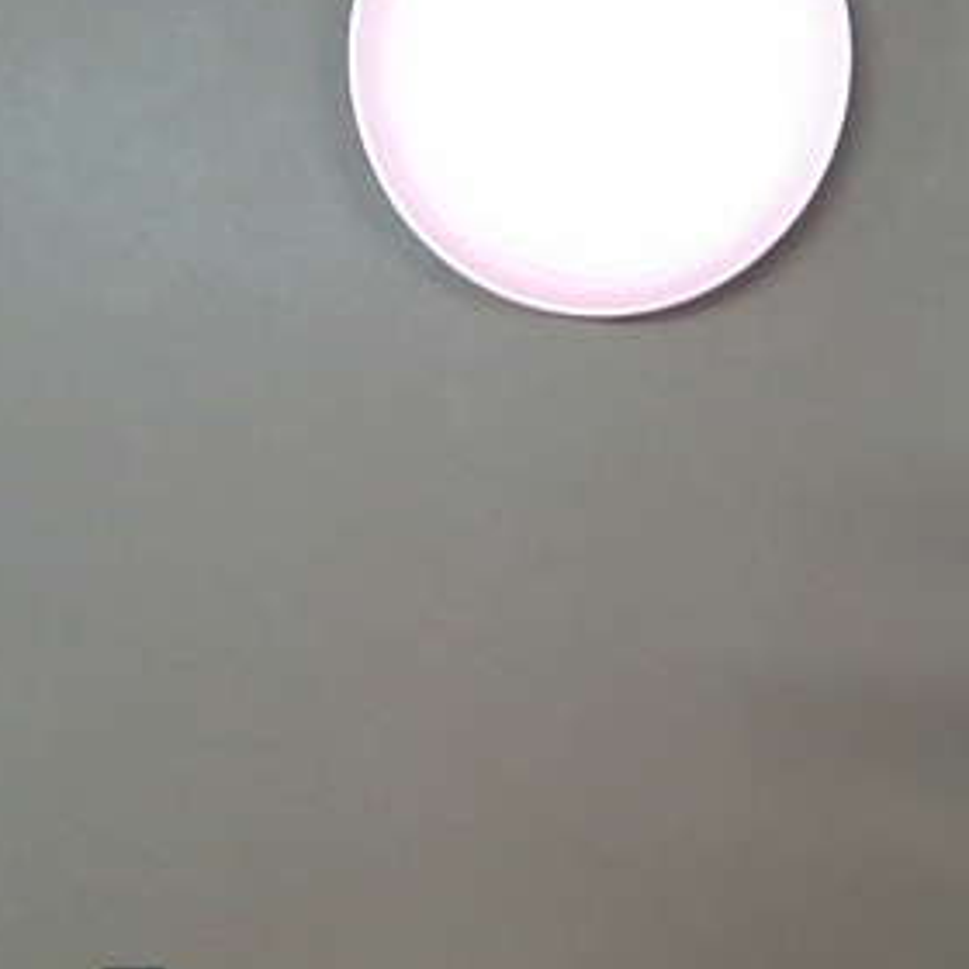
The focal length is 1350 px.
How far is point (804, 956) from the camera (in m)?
0.61
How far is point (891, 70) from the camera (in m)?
0.55
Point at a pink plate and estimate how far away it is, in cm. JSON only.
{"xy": [596, 32], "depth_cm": 54.0}
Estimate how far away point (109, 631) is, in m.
0.59
